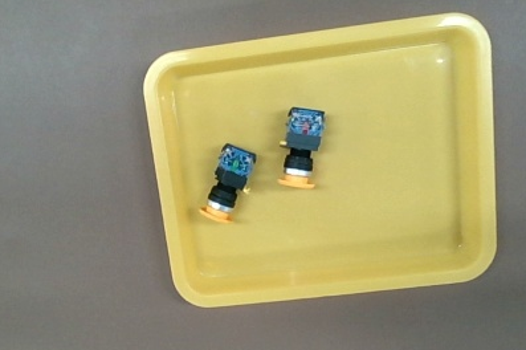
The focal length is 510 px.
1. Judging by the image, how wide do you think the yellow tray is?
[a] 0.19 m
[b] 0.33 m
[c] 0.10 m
[b]
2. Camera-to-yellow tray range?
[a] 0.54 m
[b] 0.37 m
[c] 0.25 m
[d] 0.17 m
[a]
